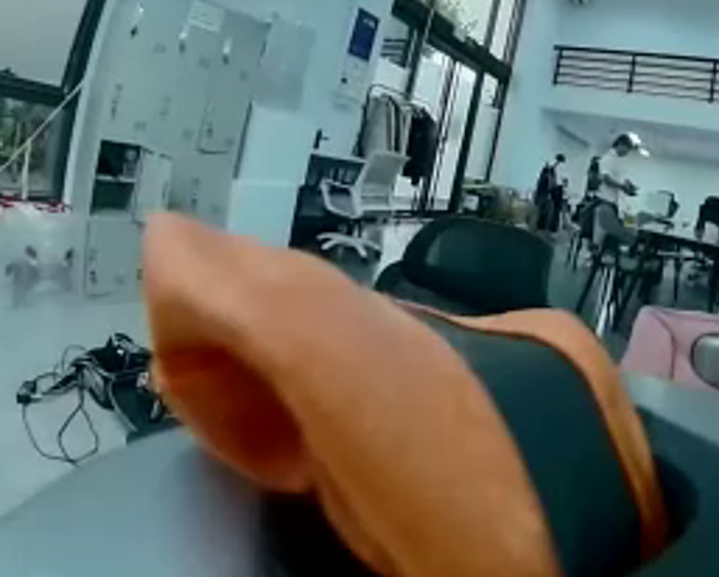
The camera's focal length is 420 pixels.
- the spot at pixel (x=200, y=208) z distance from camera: 2.8 m
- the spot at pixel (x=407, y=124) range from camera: 4.1 m
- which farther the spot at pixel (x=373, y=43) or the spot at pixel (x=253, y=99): the spot at pixel (x=373, y=43)
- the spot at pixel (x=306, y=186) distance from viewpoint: 3.5 m
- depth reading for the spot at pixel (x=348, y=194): 3.4 m
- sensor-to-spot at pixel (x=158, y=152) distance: 2.5 m
